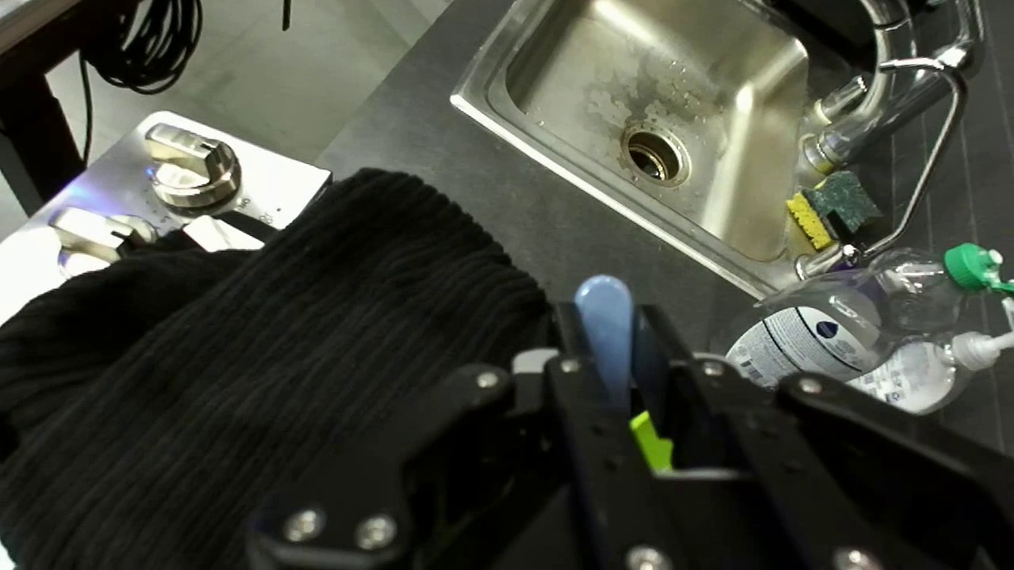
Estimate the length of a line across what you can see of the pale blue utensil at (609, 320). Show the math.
Real size ≈ 3.3 cm
Edge pixels: (595, 275), (631, 388)
Size in the image = √((631 - 595)² + (388 - 275)²) = 119 px
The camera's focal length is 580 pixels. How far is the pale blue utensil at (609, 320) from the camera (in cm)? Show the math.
Depth = focal length × real size / size in the image = 580 × 3.3 / 119 = 16.1 cm
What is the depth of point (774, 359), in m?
0.481
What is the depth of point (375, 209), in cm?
22.7
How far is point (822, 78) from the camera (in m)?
0.846
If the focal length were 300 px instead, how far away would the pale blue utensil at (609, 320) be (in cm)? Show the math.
Depth = focal length × real size / size in the image = 300 × 3.3 / 119 = 8.3 cm
